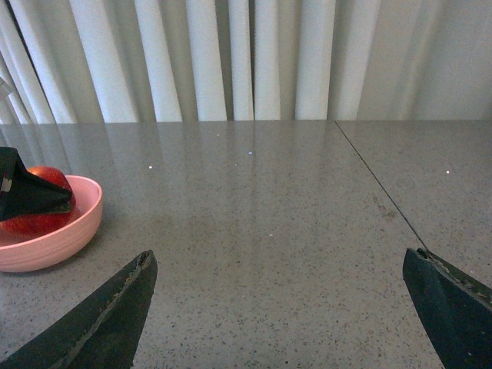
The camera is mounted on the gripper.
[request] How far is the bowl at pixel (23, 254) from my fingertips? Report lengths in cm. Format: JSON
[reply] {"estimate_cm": 27.1}
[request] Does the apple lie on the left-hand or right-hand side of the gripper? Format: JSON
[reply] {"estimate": "left"}
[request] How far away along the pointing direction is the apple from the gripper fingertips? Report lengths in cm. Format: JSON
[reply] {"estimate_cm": 17.1}
